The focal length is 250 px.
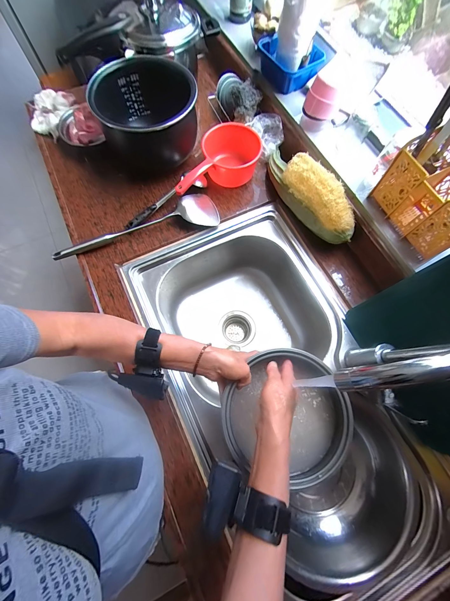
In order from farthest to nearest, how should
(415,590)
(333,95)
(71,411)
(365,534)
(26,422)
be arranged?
(333,95) → (365,534) → (415,590) → (71,411) → (26,422)

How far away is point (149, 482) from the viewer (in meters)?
0.345

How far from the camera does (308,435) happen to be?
1.381ft

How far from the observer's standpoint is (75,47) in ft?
1.900

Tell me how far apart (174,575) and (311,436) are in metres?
1.116

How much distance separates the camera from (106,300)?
545mm

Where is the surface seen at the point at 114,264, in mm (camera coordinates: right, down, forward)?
(-251, -81, 568)

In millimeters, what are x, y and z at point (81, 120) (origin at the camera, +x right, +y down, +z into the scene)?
(-374, -468, 649)

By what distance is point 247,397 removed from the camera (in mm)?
440

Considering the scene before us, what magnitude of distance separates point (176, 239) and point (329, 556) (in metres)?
0.698

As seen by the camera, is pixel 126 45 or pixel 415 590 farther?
pixel 126 45

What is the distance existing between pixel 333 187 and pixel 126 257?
47.8 centimetres

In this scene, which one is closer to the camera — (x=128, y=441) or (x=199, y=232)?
(x=128, y=441)

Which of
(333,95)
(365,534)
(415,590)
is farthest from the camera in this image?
(333,95)

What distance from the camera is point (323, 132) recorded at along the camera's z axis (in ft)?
1.966

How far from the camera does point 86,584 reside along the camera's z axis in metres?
0.183

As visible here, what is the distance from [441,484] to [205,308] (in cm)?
62.6

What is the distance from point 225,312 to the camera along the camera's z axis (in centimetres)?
75.6

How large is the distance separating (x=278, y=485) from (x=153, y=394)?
19.7 cm

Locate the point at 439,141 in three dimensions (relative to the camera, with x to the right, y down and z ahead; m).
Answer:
(0.354, -0.262, 0.411)

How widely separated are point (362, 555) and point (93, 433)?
534 millimetres

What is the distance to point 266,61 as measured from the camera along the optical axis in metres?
0.638

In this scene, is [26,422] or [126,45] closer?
[26,422]
